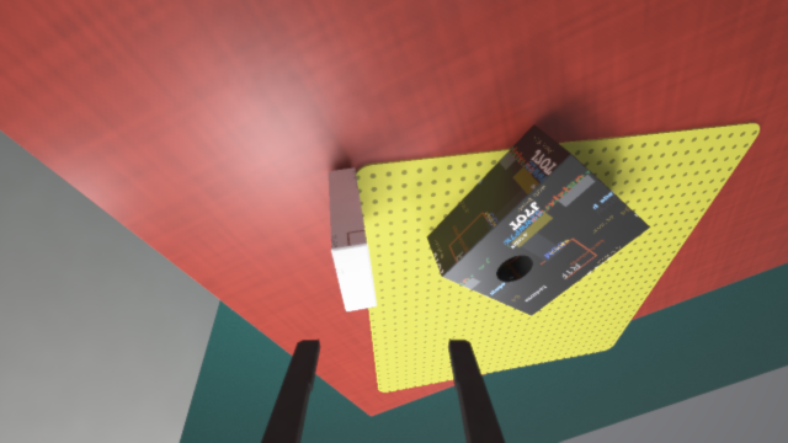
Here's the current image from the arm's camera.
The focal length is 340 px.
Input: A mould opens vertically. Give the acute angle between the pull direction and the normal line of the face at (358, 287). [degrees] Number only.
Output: 0
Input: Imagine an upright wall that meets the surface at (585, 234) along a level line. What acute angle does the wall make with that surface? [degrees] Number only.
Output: 90
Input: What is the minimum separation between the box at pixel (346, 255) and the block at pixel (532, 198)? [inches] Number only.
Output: 1.8
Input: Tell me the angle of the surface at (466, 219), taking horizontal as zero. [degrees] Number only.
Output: 90
